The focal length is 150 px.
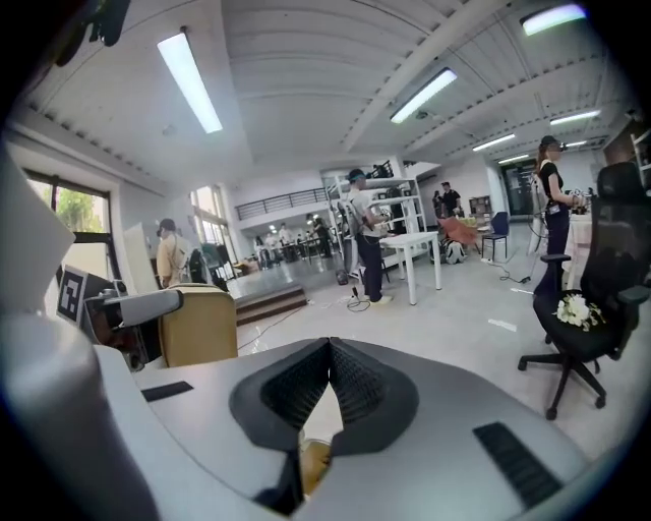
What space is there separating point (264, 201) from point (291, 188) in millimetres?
903

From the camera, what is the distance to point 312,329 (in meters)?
1.71

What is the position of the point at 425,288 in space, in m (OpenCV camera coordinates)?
(1.311, 0.342, 1.881)

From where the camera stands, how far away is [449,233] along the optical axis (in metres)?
2.54

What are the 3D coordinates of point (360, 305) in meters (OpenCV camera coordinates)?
(0.418, 0.561, 1.971)

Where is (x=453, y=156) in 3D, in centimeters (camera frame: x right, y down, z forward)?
(375.1, -323.4, 334.7)

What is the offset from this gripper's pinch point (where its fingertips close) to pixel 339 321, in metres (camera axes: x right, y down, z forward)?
(0.129, 0.624, 1.635)

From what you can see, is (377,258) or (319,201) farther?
(319,201)

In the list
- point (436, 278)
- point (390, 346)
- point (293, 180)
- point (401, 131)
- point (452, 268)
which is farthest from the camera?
point (293, 180)

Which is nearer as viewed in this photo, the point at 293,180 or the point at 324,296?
the point at 324,296

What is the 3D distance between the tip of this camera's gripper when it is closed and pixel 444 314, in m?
1.68

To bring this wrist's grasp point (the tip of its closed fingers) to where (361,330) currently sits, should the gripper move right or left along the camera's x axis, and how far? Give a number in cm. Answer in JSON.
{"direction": "right", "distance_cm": 33.6}

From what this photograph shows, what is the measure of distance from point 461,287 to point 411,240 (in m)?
0.95

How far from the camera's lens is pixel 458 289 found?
156.7 centimetres

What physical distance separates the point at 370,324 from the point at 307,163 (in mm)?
3076

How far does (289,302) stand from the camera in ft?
8.03

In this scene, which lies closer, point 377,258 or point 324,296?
point 377,258

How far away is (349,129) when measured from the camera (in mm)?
2353

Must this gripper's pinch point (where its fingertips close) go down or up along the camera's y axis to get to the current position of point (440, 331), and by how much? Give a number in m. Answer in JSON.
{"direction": "down", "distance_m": 0.527}

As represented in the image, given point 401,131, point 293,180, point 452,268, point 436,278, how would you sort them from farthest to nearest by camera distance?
point 293,180
point 401,131
point 452,268
point 436,278

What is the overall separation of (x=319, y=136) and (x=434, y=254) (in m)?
2.79

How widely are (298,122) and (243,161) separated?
47.34 inches

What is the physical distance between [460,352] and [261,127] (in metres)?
3.45

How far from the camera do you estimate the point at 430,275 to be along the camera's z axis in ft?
7.27

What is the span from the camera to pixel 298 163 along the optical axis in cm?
274.2

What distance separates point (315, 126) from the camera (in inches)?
82.78

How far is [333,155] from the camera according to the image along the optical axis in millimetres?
2869
